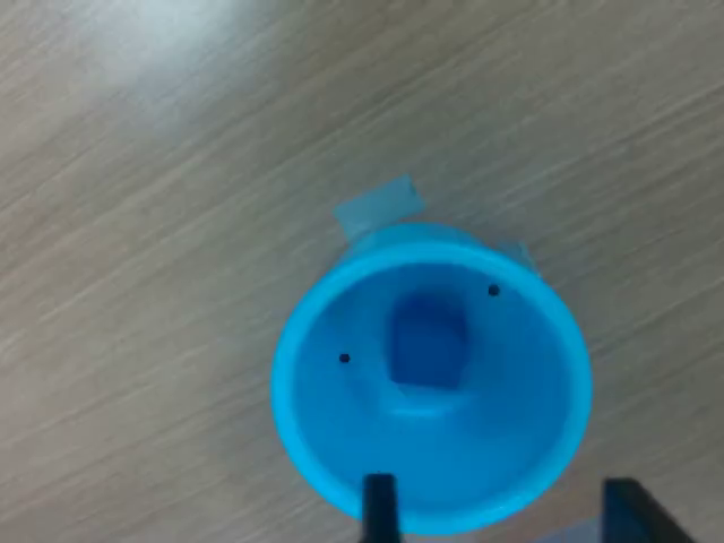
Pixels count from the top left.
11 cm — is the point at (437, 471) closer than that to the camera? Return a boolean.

False

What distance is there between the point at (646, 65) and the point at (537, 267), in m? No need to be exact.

0.09 m

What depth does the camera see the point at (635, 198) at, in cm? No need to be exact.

27 cm

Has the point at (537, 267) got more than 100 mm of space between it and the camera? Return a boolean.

True

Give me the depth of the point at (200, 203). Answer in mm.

277 mm

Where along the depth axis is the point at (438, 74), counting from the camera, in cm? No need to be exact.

26 cm

